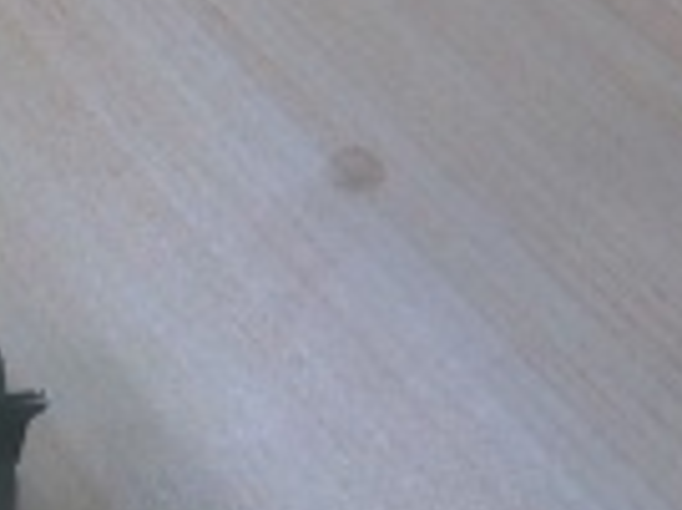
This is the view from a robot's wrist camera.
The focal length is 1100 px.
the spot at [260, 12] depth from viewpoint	13.8 cm
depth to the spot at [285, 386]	10.9 cm
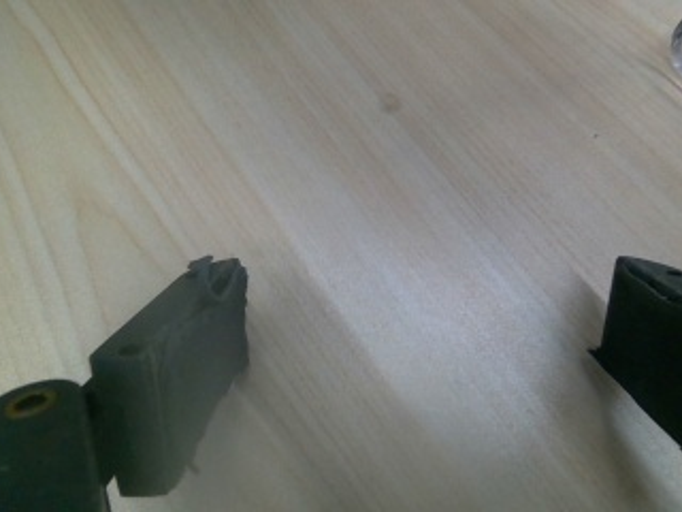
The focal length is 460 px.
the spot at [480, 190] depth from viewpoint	11.2 cm
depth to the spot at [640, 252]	10.3 cm
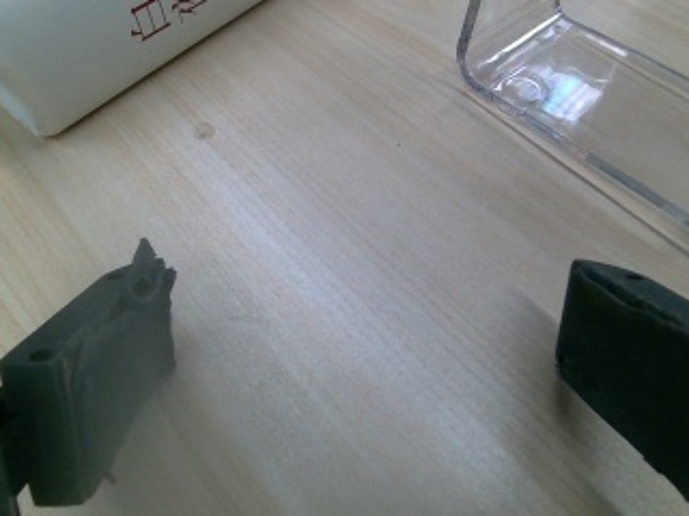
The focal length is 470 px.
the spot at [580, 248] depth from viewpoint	11.5 cm
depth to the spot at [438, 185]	12.3 cm
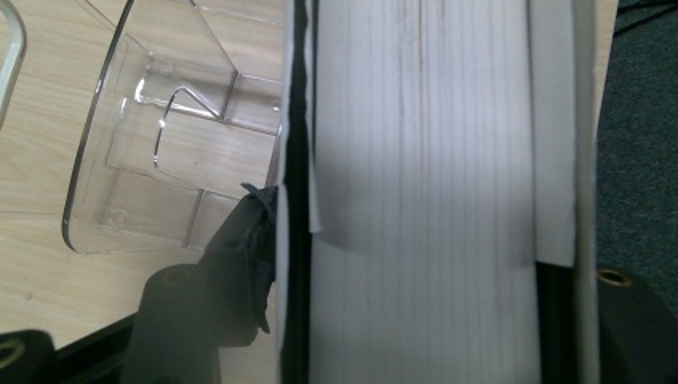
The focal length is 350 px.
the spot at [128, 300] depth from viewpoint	26.1 cm
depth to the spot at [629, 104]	93.2 cm
